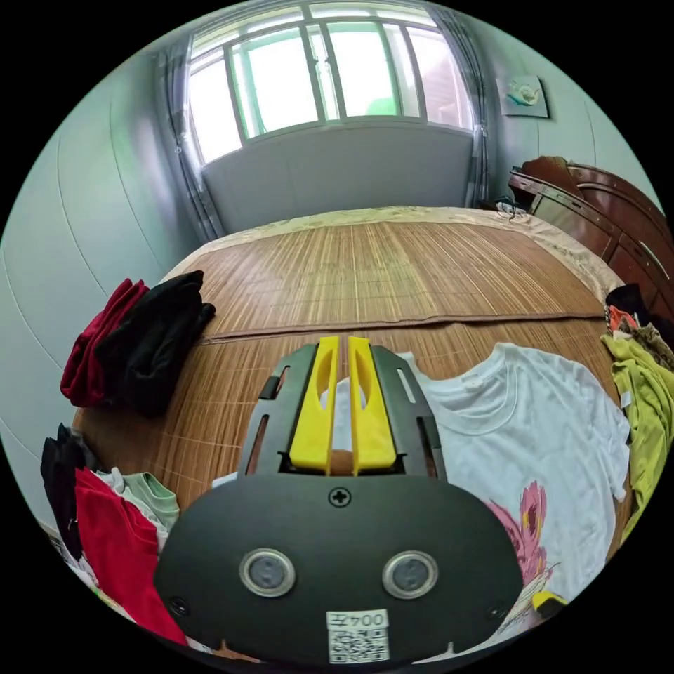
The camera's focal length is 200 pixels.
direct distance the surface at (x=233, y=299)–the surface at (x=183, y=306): 15 cm
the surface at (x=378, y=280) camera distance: 47 cm
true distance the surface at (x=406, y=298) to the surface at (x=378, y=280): 10 cm
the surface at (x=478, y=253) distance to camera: 52 cm
